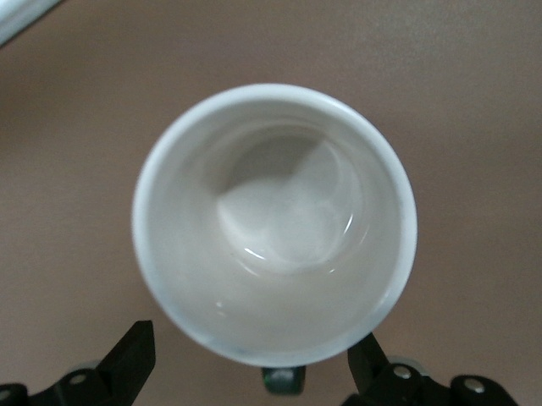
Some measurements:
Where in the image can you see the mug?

(275, 220)

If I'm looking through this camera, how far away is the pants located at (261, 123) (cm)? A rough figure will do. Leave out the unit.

no pants visible

